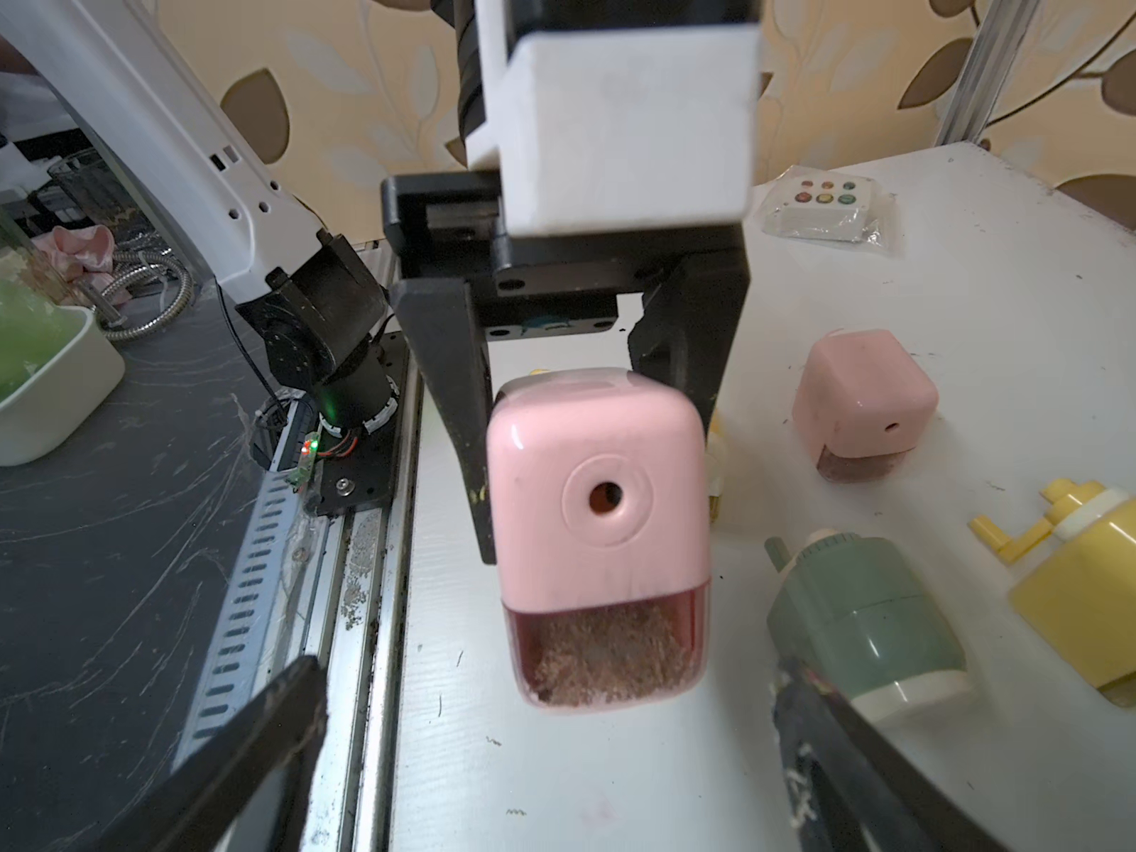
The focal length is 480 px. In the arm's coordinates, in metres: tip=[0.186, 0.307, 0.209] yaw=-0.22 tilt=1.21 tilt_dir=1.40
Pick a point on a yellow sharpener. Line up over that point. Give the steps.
Yellow sharpener: at (1112, 566)
Going straight down, the gripper lands at: (603, 813)
Error right in the picture ≈ 0.246 m
Error up in the picture ≈ 0.080 m
Picture right, in the arm's axes = (cos(yaw), sin(yaw)) = (cos(-0.22), sin(-0.22)) = (0.976, -0.218)
Picture up, in the arm's axes = (-sin(yaw), cos(yaw)) = (0.218, 0.976)
Move = error right × picture right + error up × picture up = 0.246 × (0.976, -0.218) + 0.080 × (0.218, 0.976) = (0.258, 0.024) m
New position = tip + move = (0.186, 0.307) + (0.258, 0.024) = (0.444, 0.331) m
Length of the move = √(0.258² + 0.024²) = 0.259 m
Lined up before the move (within 0.02 m)? 0.259 ≥ 0.02, so no
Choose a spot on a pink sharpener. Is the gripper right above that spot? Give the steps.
Pink sharpener: at (865, 403)
Going straight down, the gripper lands at: (603, 813)
Error right in the picture ≈ 0.173 m
Error up in the picture ≈ 0.177 m
Picture right, in the arm's axes = (cos(yaw), sin(yaw)) = (cos(-0.22), sin(-0.22)) = (0.976, -0.218)
Picture up, in the arm's axes = (-sin(yaw), cos(yaw)) = (0.218, 0.976)
Move = error right × picture right + error up × picture up = 0.173 × (0.976, -0.218) + 0.177 × (0.218, 0.976) = (0.207, 0.135) m
New position = tip + move = (0.186, 0.307) + (0.207, 0.135) = (0.393, 0.442) m
Length of the move = √(0.207² + 0.135²) = 0.247 m
Lined up (within 0.02 m)? 0.247 ≥ 0.02, so no
